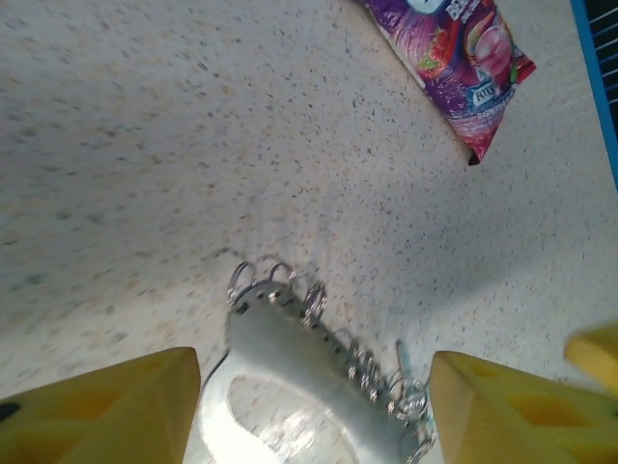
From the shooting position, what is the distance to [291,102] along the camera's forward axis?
8.48 inches

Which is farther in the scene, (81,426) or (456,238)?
(456,238)

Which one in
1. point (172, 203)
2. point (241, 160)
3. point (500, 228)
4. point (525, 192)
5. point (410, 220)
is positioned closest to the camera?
point (172, 203)

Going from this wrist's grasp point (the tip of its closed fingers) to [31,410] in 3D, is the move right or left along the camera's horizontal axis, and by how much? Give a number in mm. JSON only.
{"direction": "left", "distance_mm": 49}

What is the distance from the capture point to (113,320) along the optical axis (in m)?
0.154

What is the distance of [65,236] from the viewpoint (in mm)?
149

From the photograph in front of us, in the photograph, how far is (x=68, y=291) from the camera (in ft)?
0.483

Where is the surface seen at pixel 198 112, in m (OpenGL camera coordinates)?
(-0.055, 0.059, -0.186)

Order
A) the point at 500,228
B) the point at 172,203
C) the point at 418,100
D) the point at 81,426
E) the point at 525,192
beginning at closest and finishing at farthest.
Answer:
the point at 81,426
the point at 172,203
the point at 418,100
the point at 500,228
the point at 525,192

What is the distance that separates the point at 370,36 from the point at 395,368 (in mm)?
221

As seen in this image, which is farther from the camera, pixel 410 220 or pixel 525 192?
pixel 525 192

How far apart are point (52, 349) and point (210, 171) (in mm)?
99

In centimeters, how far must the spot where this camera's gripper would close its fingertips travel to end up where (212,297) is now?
9.6

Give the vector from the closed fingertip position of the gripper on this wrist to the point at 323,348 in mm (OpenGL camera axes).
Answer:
(7, -30, -112)

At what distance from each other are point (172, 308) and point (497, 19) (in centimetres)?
31.7

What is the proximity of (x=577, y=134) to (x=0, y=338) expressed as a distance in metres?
0.517

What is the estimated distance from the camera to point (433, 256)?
0.859ft

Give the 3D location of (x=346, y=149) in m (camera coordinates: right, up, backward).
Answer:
(0.023, 0.051, -0.233)

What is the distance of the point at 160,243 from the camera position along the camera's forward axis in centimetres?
16.8

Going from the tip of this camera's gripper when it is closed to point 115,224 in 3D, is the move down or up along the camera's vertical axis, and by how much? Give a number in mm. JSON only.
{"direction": "up", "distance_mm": 37}

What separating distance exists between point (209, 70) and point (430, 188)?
0.167 metres

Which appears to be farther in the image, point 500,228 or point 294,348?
point 500,228

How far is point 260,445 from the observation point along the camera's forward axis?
179mm

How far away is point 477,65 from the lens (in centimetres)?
27.2

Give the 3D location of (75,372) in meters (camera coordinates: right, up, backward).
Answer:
(-0.091, -0.055, -0.145)

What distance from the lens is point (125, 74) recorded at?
16.9 centimetres

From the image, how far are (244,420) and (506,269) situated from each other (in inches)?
9.42
